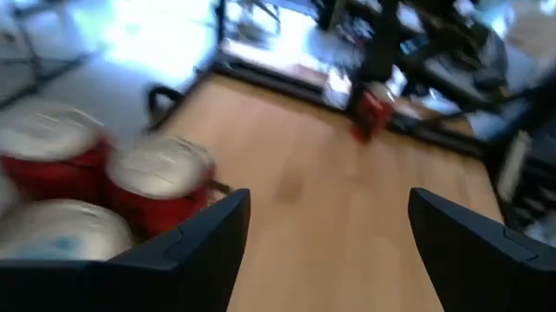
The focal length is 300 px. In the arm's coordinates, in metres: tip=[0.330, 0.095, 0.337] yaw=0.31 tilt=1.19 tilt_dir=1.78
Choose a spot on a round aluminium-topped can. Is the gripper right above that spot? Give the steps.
Round aluminium-topped can: pixel (54, 229)
Spot straight below the gripper: below the image
Offset right in the image ≈ -0.114 m
Offset up in the image ≈ 0.010 m
Image right, in the arm's axes = (cos(yaw), sin(yaw)) = (cos(0.31), sin(0.31)) = (0.952, 0.305)
Image up, in the arm's axes = (-sin(yaw), cos(yaw)) = (-0.305, 0.952)
Move = offset right * image right + offset up * image up = -0.114 * (0.952, 0.305) + 0.010 * (-0.305, 0.952) = (-0.112, -0.025) m
Goal = tip + move = (0.330, 0.095) + (-0.112, -0.025) = (0.218, 0.070) m
Distance to move = sqrt((-0.112)^2 + (-0.025)^2) = 0.115 m
Lined up (within 0.02 m)? 0.115 >= 0.02, so no
